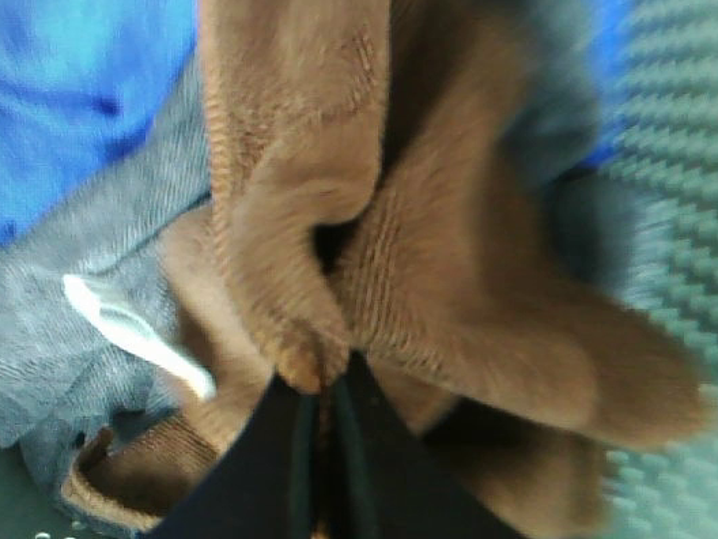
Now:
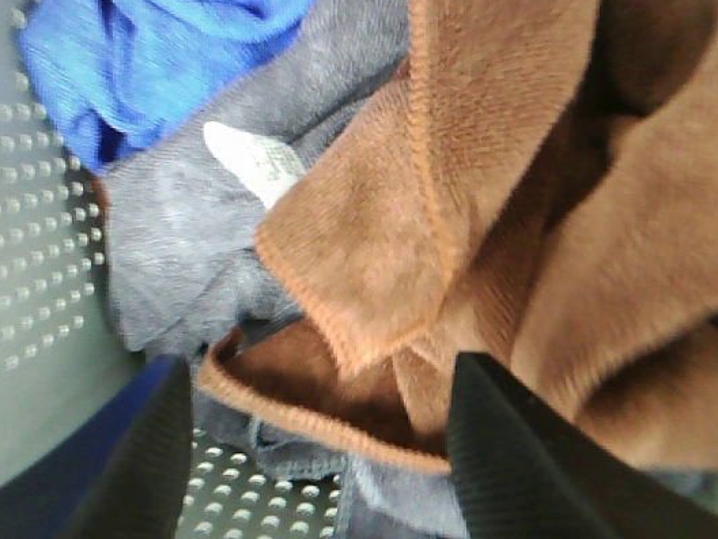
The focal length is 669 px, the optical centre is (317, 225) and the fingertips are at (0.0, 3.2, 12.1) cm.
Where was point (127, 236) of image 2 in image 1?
out of view
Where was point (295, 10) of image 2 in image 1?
[148, 106]
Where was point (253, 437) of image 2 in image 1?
[132, 535]
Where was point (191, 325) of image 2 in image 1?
[63, 419]
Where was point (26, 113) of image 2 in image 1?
out of view
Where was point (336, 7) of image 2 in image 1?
[185, 106]
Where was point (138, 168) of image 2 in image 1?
out of view
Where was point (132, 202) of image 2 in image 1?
out of view
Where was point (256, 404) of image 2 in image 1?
[122, 517]
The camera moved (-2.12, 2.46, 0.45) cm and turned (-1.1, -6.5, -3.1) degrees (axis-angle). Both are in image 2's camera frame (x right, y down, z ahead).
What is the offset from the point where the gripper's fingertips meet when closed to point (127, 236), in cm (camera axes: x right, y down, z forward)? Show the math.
Match in image 1: out of view, so can't triangulate
Depth ~ 22.8 cm
Right of the camera = (x - centre x) * depth / focal length = (127 - 317) * 22.8 / 669 = -6.5 cm
Down from the camera = (y - centre y) * depth / focal length = (236 - 225) * 22.8 / 669 = 0.4 cm
From the fingertips = (right, down, depth) - fingertips = (-6.5, 0.4, 22.8) - (0.0, 3.2, 12.1) = (-6.5, -2.8, 10.7) cm
Between the fingers? no
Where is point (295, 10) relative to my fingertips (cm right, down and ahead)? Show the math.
Match in image 1: (148, 106)
Lens distortion: small
With the camera's turn undone = (148, 106) rotated by (1.1, 6.5, 3.1) degrees = (233, 89)
Disparity in y = 89 - 10 = 79 px
Pixels from centre = 89 - 225 = -136 px
Depth = (focal length * move down - pixels from centre * move ahead) / disparity = (669 * 2.46 - (-136) * 0.45) / 79 = (1645.74 - (-61.2)) / 79 = 1706.94 / 79 = 21.6 cm
Right of the camera = (x - centre x) * depth / focal length = (295 - 317) * 21.6 / 669 = -0.7 cm
Down from the camera = (y - centre y) * depth / focal length = (10 - 225) * 21.6 / 669 = -6.9 cm
From the fingertips = (right, down, depth) - fingertips = (-0.7, -6.9, 21.6) - (0.0, 3.2, 12.1) = (-0.7, -10.1, 9.5) cm
Between the fingers? no
